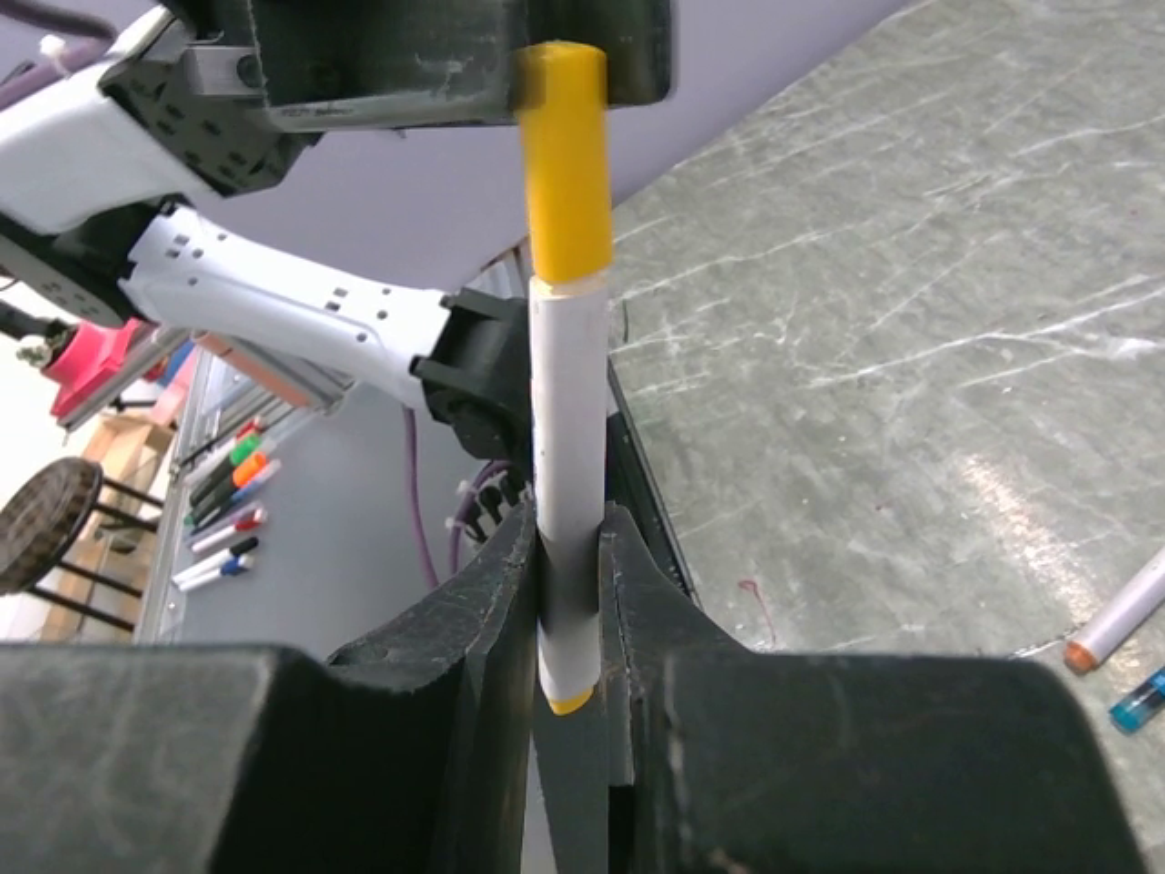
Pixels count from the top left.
Operator: If the image were displayed upside down on a monitor, which of the spare pen at 1124,623 or the yellow cap at 565,164 would a viewer see further up the screen?
Robot: The spare pen.
Operator: Which statement about distance from the camera is false: the spare pen at 1124,623 is nearer or the white pen at 565,512 is nearer?
Robot: The spare pen is nearer.
Operator: Does moving the white pen at 565,512 a short way to the left in the image take it farther from the spare pen at 1124,623?
Robot: Yes.
Operator: Printing this photo line by line beginning at the top, would the white pen at 565,512 start printing earlier than the yellow cap at 565,164?
Robot: No.
Operator: If this scene were split into depth-ordered layers for compositing, would the layer for the white pen at 565,512 sit above the layer for the spare pen at 1124,623?
Robot: Yes.
Operator: Which would be the incorrect pick if the instruction was 'take the one on the left in this view', the spare pen at 1124,623 or the yellow cap at 565,164?
Robot: The spare pen.
